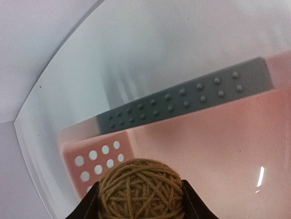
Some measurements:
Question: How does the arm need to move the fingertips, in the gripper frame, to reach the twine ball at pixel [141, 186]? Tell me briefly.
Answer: 0mm to the right, 23mm up and 14mm back to get there.

